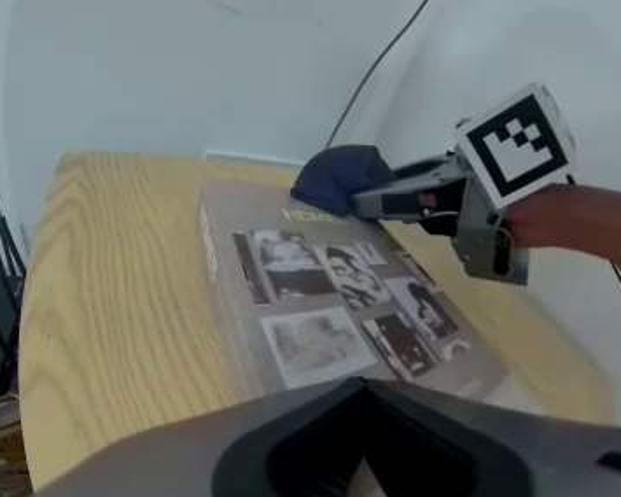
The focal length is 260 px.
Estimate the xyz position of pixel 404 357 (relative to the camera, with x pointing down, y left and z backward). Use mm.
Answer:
(62, -52, -135)

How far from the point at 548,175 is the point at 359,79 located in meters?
0.50

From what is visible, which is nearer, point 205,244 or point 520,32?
point 205,244

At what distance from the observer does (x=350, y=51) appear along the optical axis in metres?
0.46

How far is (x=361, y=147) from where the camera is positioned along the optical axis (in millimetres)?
249

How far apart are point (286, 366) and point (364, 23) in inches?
23.68

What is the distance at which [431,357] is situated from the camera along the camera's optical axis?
141mm

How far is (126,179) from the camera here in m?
0.24

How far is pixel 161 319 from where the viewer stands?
0.480 ft

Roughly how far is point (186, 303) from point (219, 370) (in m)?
0.05

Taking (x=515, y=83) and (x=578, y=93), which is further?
(x=515, y=83)

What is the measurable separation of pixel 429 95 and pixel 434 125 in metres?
0.08

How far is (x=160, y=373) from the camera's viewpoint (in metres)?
0.12

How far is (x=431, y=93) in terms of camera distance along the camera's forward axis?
0.52 m

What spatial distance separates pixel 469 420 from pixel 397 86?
649 millimetres

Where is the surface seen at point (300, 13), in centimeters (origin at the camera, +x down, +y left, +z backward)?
(-40.5, 3.4, -37.3)

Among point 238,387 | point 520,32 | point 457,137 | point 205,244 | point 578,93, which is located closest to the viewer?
point 238,387

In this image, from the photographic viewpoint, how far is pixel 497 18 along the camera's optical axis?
0.37 meters

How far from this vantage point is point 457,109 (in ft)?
1.58

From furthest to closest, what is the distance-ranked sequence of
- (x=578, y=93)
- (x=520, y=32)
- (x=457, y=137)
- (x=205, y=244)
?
(x=520, y=32) > (x=578, y=93) > (x=205, y=244) > (x=457, y=137)

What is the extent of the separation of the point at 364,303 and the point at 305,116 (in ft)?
1.56

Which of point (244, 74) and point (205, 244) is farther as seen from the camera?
point (244, 74)

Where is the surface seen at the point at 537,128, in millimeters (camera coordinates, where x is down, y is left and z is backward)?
(-77, -139, -119)
